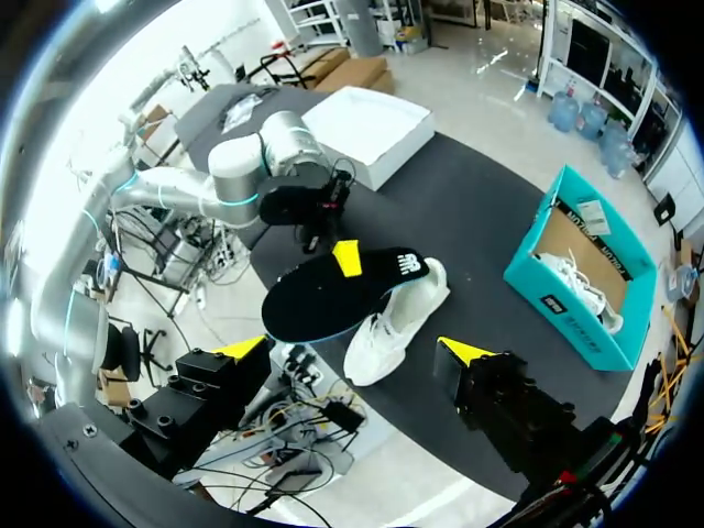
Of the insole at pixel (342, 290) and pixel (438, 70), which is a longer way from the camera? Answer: Pixel (438, 70)
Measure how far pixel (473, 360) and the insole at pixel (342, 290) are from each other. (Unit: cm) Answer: 17.4 cm
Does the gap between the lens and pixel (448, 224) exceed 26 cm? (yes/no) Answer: Yes
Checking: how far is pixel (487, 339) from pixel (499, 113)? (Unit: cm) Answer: 216.9 cm
